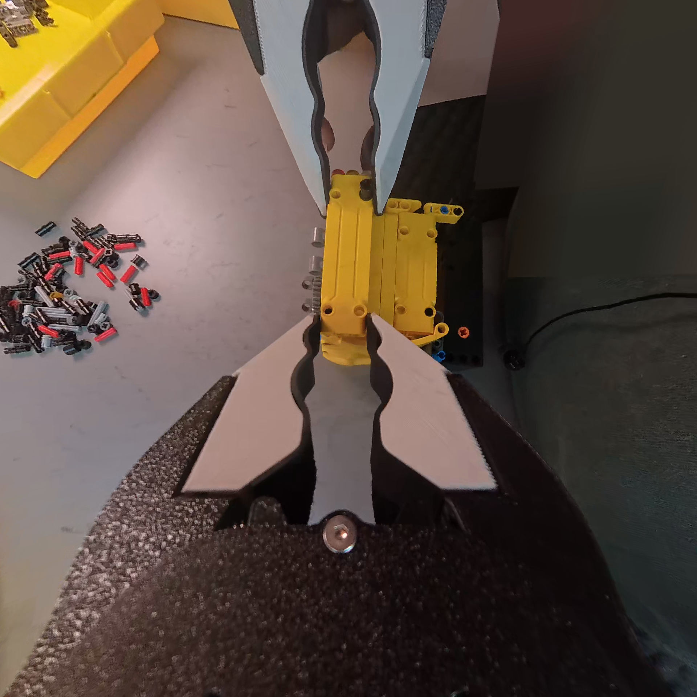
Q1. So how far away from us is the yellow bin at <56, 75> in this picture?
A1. About 0.23 m.

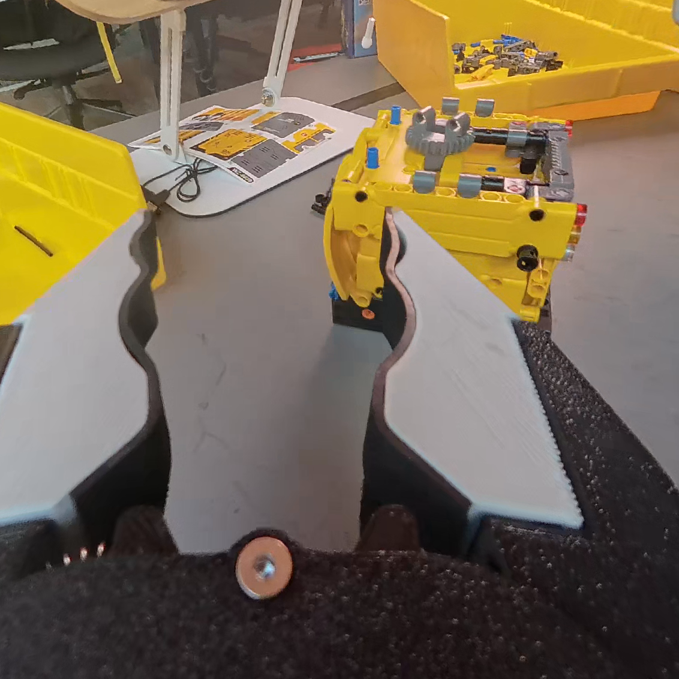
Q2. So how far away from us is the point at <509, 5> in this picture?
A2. About 0.59 m.

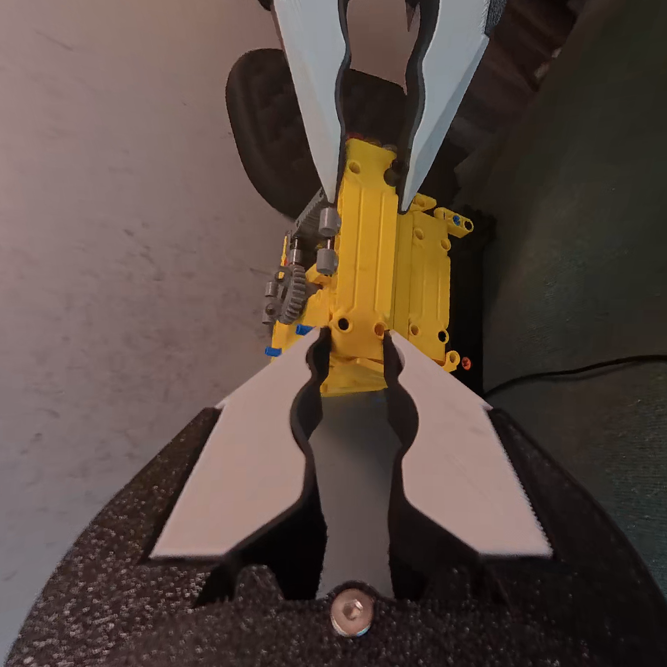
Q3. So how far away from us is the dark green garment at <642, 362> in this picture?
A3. About 0.13 m.

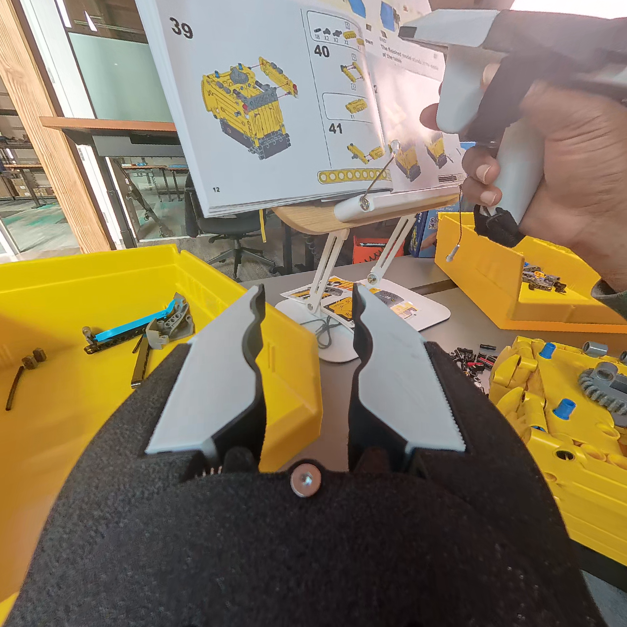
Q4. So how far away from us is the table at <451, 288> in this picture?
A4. About 0.47 m.

